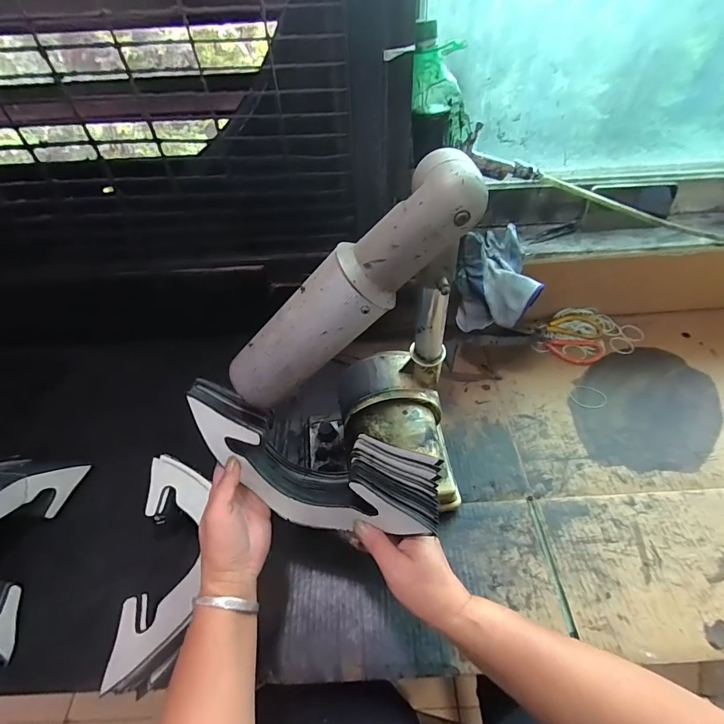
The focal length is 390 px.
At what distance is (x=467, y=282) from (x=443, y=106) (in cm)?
25.8

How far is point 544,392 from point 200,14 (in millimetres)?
716

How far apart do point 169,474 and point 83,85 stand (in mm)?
506

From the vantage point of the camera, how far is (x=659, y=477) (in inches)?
23.03

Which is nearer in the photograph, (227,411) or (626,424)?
(227,411)

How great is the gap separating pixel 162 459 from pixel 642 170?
97.1 centimetres

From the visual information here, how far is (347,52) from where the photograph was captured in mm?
441

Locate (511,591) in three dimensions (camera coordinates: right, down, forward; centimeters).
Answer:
(19.2, 29.5, 50.2)

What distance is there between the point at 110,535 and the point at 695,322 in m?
1.097

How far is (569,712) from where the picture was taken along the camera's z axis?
307 mm

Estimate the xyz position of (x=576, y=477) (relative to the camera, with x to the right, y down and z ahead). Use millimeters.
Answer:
(327, 176, 595)

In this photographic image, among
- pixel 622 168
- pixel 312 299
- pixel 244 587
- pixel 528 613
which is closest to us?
pixel 312 299

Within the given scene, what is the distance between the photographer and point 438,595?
34.7 centimetres

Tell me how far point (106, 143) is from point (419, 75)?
426 mm

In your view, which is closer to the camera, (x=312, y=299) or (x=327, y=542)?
(x=312, y=299)

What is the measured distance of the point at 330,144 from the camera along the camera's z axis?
1.801ft

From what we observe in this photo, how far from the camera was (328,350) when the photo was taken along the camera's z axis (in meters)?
0.330

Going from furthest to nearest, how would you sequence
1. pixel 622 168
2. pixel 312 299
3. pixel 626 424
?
pixel 622 168, pixel 626 424, pixel 312 299

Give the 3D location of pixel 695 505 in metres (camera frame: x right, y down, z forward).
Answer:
(0.476, 0.204, 0.558)

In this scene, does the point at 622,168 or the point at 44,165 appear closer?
the point at 44,165

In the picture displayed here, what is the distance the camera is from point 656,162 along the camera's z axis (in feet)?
2.372

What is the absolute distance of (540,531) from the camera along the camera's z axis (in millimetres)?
549

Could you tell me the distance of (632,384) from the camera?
2.290 feet
